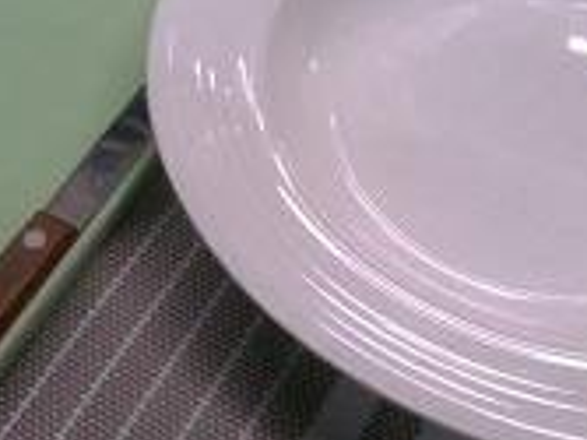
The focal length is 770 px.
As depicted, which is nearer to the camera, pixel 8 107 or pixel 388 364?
pixel 388 364

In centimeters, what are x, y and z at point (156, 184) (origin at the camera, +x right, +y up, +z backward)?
(-4.0, 1.0, -22.0)

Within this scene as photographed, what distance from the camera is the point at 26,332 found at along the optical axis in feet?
0.608

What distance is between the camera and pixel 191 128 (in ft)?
0.632

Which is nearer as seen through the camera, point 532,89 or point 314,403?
point 314,403

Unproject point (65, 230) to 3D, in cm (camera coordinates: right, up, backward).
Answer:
(-6.0, -0.2, -19.6)

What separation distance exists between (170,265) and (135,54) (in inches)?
3.05

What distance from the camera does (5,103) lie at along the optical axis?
23.0cm

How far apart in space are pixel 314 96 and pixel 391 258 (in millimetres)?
54

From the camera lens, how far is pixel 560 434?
0.522ft

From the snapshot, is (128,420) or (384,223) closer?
(128,420)

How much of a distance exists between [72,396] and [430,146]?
119mm

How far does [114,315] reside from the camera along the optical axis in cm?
19.7

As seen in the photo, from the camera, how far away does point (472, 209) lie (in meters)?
0.216

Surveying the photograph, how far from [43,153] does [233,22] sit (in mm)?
66

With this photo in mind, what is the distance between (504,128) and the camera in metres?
0.231

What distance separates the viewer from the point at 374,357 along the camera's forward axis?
164 mm

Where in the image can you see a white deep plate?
(546, 142)
